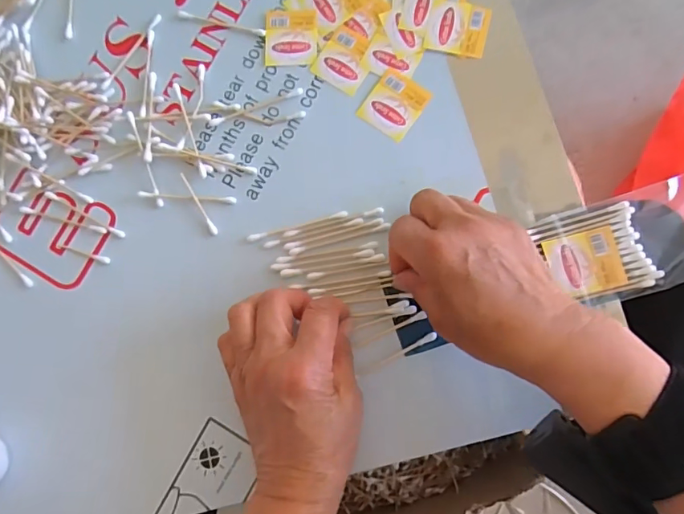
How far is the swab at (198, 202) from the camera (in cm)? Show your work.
Endpoints: (180, 175), (216, 235)
Real size ≈ 5.1 cm
Size in pixels = √((216 - 180)² + (235 - 175)²) = 70 px
Focal length ≈ 480 px
Depth = focal length · real size / size in pixels = 480 · 5.1 / 70 = 35.0 cm
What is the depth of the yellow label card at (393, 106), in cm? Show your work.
Endpoints: (411, 79), (377, 129)
Real size ≈ 4.4 cm
Size in pixels = √((411 - 377)² + (129 - 79)²) = 60 px
Depth = focal length · real size / size in pixels = 480 · 4.4 / 60 = 35.2 cm
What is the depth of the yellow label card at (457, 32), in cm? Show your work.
Endpoints: (426, 21), (487, 34)
Real size ≈ 4.5 cm
Size in pixels = √((487 - 426)² + (34 - 21)²) = 62 px
Depth = focal length · real size / size in pixels = 480 · 4.5 / 62 = 34.8 cm
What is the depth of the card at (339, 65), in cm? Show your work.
Endpoints: (359, 34), (330, 84)
Real size ≈ 4.3 cm
Size in pixels = √((359 - 330)² + (84 - 34)²) = 58 px
Depth = focal length · real size / size in pixels = 480 · 4.3 / 58 = 35.6 cm
